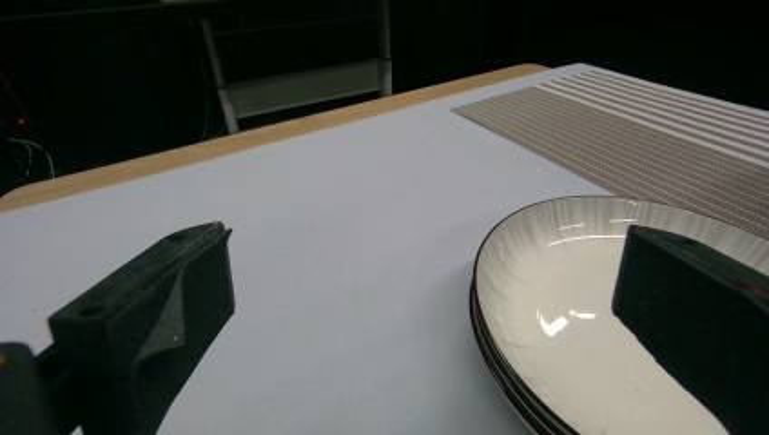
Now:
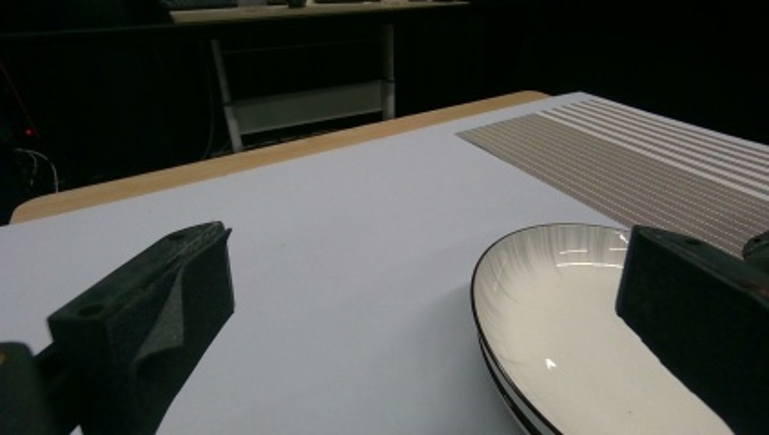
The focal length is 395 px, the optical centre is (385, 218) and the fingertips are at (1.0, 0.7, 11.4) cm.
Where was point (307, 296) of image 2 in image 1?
[303, 282]
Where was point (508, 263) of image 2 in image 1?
[512, 243]
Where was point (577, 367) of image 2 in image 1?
[583, 345]
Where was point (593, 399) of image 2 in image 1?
[600, 380]
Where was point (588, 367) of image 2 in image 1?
[595, 346]
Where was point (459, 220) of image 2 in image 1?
[458, 199]
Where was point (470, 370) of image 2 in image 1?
[467, 355]
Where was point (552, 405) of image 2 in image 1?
[556, 388]
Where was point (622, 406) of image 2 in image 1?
[630, 384]
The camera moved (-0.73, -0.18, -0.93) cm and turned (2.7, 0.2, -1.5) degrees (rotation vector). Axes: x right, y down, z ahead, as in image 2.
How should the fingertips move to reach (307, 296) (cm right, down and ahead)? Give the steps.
Match in image 1: (303, 282)
Lens distortion: small
With the camera's turn undone = (303, 282) rotated by (-2.7, -0.2, 1.5) degrees = (299, 299)
Shift in x = 299 − 307 = -8 px, too small to triangulate
Depth by eye ≈ 28.0 cm
Right of the camera = (x − centre x) × depth ÷ focal length = (307 − 385) × 28.0 ÷ 395 = -5.5 cm
Down from the camera = (y − centre y) × depth ÷ focal length = (296 − 218) × 28.0 ÷ 395 = 5.5 cm
From the fingertips = (right, down, depth) − fingertips = (-5.5, 5.5, 28.0) − (1.0, 0.7, 11.4) = (-6.5, 4.8, 16.6) cm
Between the fingers? no
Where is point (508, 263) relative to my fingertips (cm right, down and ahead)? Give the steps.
Match in image 1: (512, 243)
Lens distortion: small
With the camera's turn undone = (512, 243) rotated by (-2.7, -0.2, 1.5) degrees = (510, 265)
Shift in x = 510 − 508 = 2 px, too small to triangulate
Depth by eye ≈ 24.9 cm
Right of the camera = (x − centre x) × depth ÷ focal length = (508 − 385) × 24.9 ÷ 395 = 7.8 cm
Down from the camera = (y − centre y) × depth ÷ focal length = (263 − 218) × 24.9 ÷ 395 = 2.8 cm
From the fingertips = (right, down, depth) − fingertips = (7.8, 2.8, 24.9) − (1.0, 0.7, 11.4) = (6.8, 2.1, 13.5) cm
Between the fingers? no
